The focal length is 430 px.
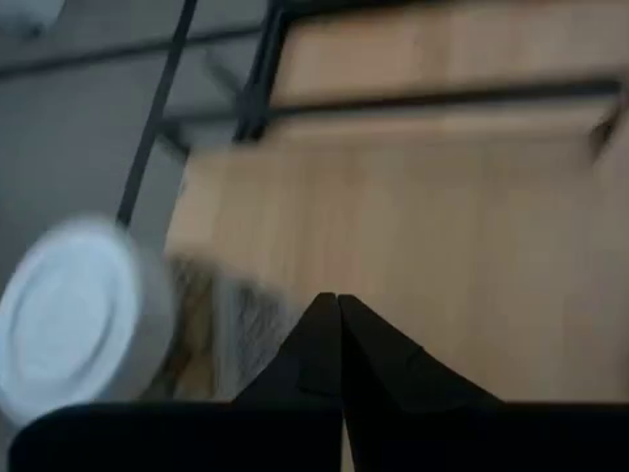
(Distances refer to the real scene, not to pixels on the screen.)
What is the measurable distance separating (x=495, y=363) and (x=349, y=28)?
0.37 meters

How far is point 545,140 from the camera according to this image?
16.9cm

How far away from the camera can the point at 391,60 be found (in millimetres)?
388

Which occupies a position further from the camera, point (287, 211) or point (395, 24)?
point (395, 24)

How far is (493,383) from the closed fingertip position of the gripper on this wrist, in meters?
0.07

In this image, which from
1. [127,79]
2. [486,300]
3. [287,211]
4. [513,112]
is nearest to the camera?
[486,300]

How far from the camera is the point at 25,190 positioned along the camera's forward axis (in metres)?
1.79

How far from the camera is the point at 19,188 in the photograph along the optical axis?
1.81m

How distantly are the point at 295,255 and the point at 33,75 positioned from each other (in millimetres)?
2502

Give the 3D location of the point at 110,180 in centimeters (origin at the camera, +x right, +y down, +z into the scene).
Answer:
(-78.9, -21.5, 161.4)

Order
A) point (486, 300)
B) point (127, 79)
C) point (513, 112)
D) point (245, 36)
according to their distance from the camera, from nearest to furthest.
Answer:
point (486, 300), point (513, 112), point (245, 36), point (127, 79)

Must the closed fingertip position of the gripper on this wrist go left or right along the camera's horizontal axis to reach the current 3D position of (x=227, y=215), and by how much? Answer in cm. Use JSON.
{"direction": "left", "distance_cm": 5.0}

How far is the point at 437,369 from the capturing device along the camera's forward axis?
0.221ft

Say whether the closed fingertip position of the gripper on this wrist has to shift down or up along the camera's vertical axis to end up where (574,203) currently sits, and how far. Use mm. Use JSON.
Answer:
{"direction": "up", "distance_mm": 32}

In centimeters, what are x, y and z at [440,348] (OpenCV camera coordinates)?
(4.7, 4.2, 15.8)

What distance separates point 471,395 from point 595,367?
0.853ft

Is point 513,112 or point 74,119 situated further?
point 74,119

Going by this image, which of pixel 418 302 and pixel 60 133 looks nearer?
pixel 418 302

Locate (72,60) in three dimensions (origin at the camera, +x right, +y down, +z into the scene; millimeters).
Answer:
(-1166, -843, 2001)

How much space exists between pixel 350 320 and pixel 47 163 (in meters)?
2.10

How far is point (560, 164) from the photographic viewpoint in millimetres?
164

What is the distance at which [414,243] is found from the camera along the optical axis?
0.570 feet

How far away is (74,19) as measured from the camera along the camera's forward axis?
212.4cm

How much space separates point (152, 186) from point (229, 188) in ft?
4.67

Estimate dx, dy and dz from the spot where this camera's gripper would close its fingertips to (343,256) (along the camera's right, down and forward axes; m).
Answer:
(0.006, -0.011, 0.073)

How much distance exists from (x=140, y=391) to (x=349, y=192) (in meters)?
0.12

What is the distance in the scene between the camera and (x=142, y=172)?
1.57 metres
